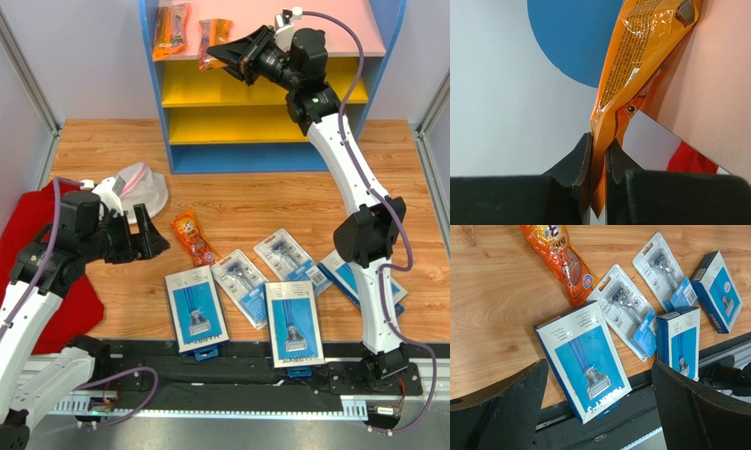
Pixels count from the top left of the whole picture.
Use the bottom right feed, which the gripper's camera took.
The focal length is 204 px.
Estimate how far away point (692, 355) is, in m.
0.474
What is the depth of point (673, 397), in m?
0.104
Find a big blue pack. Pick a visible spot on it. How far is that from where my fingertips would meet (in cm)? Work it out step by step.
Where the fingertips would meet: pixel (600, 365), depth ≈ 14.9 cm
Big blue pack: pixel (589, 360), depth ≈ 35.3 cm
Forward = object depth − fingertip depth = 35.3 − 14.9 = 20.4 cm
Right of the fingertips ≈ -1.9 cm
Down from the fingertips ≈ 1.8 cm
Total distance = √(forward² + right² + down²) = √(20.4² + (-1.9)² + 1.8²) = 20.6 cm
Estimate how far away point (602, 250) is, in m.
0.377
